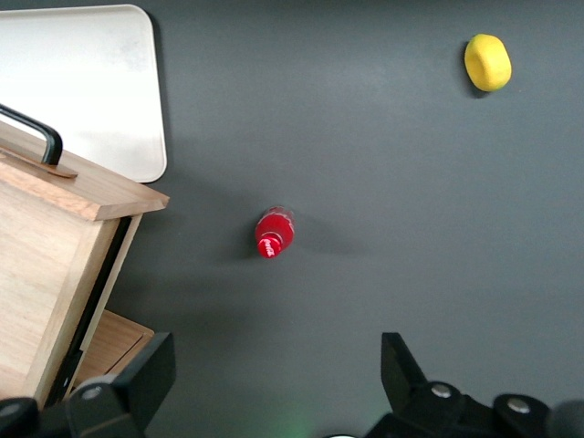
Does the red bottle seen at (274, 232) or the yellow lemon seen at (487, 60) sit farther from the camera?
The yellow lemon
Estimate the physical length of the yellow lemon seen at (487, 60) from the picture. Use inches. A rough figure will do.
Around 3 in
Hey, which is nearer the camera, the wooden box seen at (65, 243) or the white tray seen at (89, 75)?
The wooden box
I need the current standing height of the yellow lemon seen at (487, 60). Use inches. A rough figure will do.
Around 2 in
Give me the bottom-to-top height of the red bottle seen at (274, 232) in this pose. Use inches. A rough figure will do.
Around 8 in
